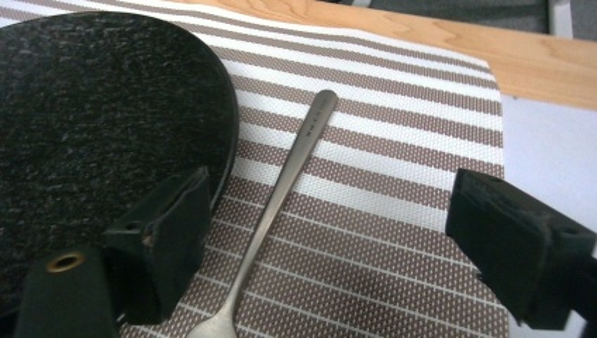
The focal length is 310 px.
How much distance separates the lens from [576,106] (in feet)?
0.63

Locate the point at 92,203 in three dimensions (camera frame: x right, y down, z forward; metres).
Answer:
(-0.095, 0.016, 0.140)

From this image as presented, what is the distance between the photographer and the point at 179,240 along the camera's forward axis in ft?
0.25

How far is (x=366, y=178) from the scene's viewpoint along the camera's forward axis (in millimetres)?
154

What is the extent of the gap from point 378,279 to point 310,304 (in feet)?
0.10

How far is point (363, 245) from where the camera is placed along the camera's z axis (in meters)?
0.14

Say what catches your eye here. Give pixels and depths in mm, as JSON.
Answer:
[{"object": "dark plate", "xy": [99, 127], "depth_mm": 163}, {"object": "metal spoon", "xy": [282, 190], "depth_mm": 148}]

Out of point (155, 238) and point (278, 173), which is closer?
point (155, 238)

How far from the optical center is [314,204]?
0.15 meters

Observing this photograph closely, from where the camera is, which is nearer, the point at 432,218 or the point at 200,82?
the point at 432,218

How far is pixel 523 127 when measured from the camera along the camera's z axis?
0.17 metres

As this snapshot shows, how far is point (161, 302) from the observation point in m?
0.07

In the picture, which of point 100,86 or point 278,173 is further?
point 100,86

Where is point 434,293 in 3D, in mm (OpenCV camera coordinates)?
(56, 52, 125)

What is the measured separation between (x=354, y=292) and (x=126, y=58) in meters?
0.18

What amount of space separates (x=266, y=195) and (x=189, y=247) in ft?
0.23

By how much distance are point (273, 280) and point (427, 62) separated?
0.558ft

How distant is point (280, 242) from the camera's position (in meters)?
0.14
